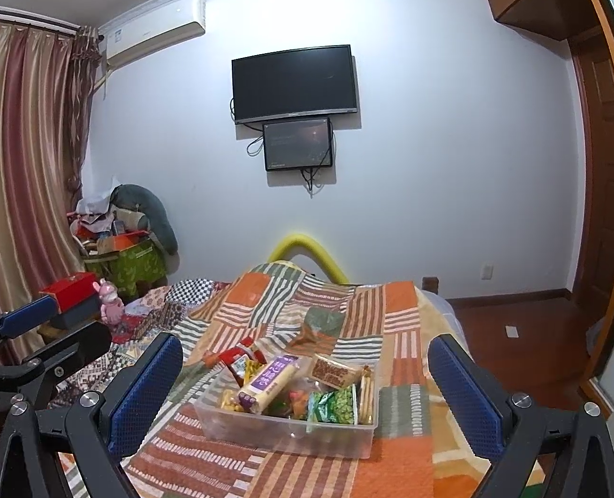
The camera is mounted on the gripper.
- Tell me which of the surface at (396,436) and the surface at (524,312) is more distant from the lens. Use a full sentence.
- For the surface at (396,436) versus the surface at (524,312), the deeper object is the surface at (524,312).
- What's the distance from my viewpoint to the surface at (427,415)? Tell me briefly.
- The surface at (427,415) appears at a camera distance of 0.38m.
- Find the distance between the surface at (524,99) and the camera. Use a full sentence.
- Along the camera's viewing axis, the surface at (524,99) is 1.37m out.
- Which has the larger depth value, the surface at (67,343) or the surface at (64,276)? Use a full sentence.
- Between the surface at (67,343) and the surface at (64,276), the more distant from the lens is the surface at (64,276).
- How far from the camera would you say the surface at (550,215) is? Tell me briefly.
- The surface at (550,215) appears at a camera distance of 1.55m.
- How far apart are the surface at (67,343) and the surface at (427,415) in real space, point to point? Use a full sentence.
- The surface at (67,343) and the surface at (427,415) sit about 0.46m from each other.
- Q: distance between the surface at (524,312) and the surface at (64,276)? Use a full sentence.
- The vector from the surface at (524,312) to the surface at (64,276) has a length of 3.13m.
